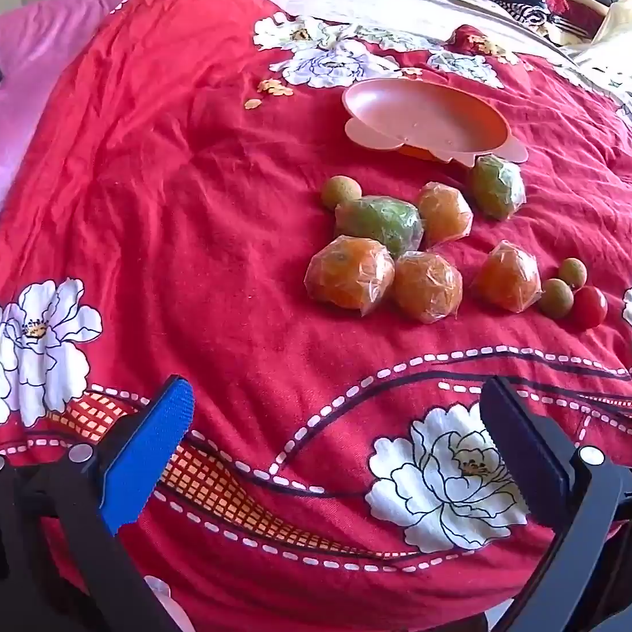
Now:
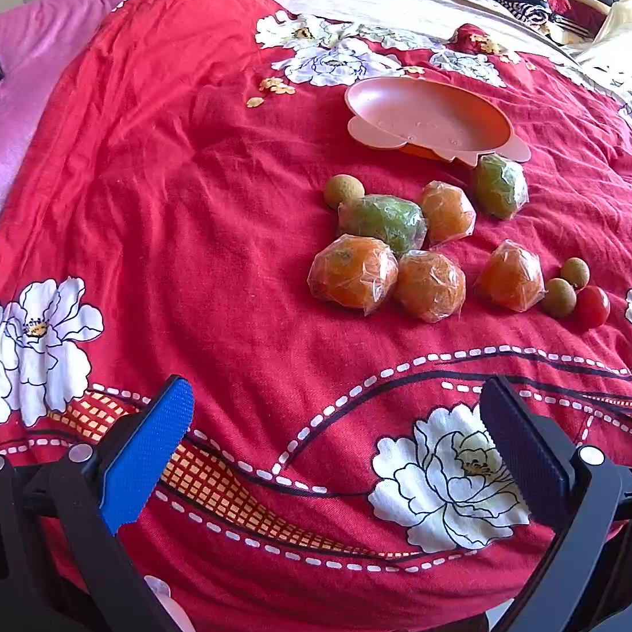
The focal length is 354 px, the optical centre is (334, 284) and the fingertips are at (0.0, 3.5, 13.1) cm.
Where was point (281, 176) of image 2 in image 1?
[278, 177]
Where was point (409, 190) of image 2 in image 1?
[406, 191]
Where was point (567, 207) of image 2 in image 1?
[564, 207]
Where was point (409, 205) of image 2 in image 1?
[406, 206]
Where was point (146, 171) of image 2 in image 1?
[144, 173]
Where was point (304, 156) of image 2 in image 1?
[301, 157]
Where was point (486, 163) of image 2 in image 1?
[483, 164]
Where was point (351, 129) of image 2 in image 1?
[348, 130]
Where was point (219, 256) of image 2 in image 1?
[216, 257]
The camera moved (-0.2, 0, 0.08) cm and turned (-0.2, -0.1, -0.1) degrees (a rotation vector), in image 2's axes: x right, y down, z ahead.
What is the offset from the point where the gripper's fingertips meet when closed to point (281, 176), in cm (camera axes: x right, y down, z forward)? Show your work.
Match in image 1: (278, 177)
Lens distortion: small
Corrected for the turn = (278, 177) rotated by (0.2, 0.1, 0.1) degrees = (279, 176)
Disparity in x = 279 - 281 = -2 px, too small to triangulate
Estimated depth ≈ 24.4 cm
Right of the camera ≈ -3.8 cm
Down from the camera ≈ -7.8 cm
From the fingertips = (right, down, depth) - fingertips = (-3.8, -7.8, 24.4) - (0.0, 3.5, 13.1) = (-3.8, -11.3, 11.3) cm
Between the fingers? no
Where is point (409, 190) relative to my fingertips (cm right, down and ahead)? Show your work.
Match in image 1: (406, 191)
Lens distortion: small
Corrected for the turn = (406, 191) rotated by (0.2, 0.1, 0.1) degrees = (407, 190)
Disparity in x = 407 - 409 = -2 px, too small to triangulate
Estimated depth ≈ 25.2 cm
Right of the camera ≈ 5.6 cm
Down from the camera ≈ -7.0 cm
From the fingertips = (right, down, depth) - fingertips = (5.6, -7.0, 25.2) - (0.0, 3.5, 13.1) = (5.6, -10.5, 12.1) cm
Between the fingers? no
